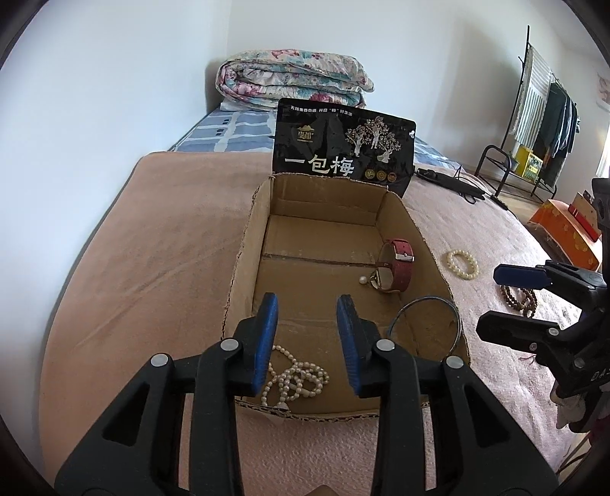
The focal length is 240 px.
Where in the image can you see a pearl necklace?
(296, 378)

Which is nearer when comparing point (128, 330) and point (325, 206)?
point (128, 330)

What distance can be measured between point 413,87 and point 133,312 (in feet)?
6.397

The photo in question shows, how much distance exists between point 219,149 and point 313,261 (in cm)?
43.3

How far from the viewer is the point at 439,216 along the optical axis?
1.277 ft

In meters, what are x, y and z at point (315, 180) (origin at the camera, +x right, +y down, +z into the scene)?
(0.012, -0.076, 0.293)

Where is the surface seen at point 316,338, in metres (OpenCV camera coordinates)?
(0.009, 0.084, 0.191)

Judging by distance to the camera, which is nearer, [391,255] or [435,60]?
[391,255]

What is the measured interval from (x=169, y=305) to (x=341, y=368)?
168 millimetres

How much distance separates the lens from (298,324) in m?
0.200

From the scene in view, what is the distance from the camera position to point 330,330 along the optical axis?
7.78 inches

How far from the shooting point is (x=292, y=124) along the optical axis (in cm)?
32.6

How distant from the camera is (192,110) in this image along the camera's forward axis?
0.701 m

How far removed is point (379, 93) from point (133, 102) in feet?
5.172

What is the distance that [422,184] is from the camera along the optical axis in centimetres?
49.4

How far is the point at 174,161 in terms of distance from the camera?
40.6 centimetres

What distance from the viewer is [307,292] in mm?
228

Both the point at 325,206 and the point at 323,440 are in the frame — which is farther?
the point at 325,206
